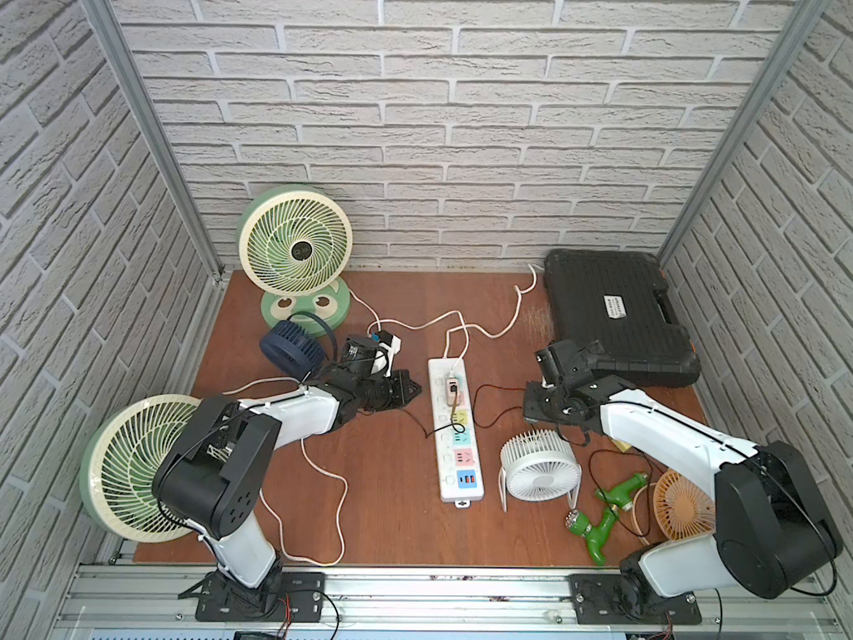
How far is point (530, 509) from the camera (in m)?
0.85
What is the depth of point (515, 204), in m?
1.11
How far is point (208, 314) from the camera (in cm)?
117.2
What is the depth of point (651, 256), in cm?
117.9
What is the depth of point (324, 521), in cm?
83.8
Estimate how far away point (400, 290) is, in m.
1.19
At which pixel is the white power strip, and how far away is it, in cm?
(460, 477), 85.7 cm
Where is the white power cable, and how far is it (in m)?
(310, 561), 0.780 m
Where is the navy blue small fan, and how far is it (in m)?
(290, 347), 0.924 m
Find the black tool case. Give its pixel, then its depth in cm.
(617, 297), 107.9 cm
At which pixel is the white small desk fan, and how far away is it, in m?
(538, 466), 0.771 m
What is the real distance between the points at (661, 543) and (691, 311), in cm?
64.1
